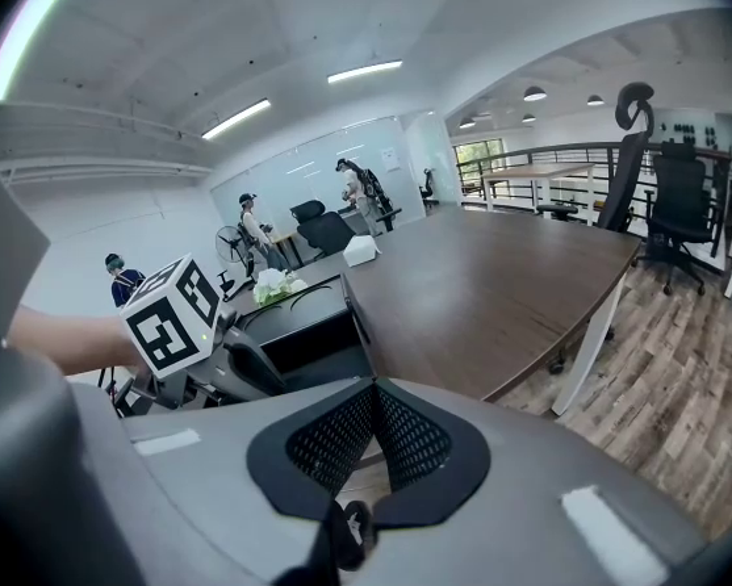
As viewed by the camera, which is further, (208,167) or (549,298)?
(208,167)

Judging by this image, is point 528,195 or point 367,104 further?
point 367,104

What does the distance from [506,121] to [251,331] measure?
18.218ft

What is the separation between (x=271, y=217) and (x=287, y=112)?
2.15 metres

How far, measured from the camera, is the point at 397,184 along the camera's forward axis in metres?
3.67

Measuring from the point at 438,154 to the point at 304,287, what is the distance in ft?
15.62

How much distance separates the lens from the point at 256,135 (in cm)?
302.0

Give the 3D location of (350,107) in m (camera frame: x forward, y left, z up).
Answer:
(2.978, 0.364, 3.622)

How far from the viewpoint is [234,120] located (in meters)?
2.17

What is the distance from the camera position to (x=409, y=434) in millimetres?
74

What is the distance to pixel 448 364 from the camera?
0.717ft

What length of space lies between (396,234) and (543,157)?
3.22m

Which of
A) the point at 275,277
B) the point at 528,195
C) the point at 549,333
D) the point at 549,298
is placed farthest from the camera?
the point at 528,195

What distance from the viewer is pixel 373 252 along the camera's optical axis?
61.8 centimetres

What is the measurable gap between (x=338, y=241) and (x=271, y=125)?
3615mm

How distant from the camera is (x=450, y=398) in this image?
81mm

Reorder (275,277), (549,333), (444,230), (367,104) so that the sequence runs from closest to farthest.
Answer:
1. (549,333)
2. (275,277)
3. (444,230)
4. (367,104)

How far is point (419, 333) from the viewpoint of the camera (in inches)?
11.08

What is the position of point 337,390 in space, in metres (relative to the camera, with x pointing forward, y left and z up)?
(0.091, 0.014, -0.048)

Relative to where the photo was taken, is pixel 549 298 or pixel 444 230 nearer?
pixel 549 298

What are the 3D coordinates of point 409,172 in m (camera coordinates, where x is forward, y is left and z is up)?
(3.611, -0.872, 2.472)

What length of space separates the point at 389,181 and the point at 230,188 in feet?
10.80

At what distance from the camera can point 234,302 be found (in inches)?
30.25
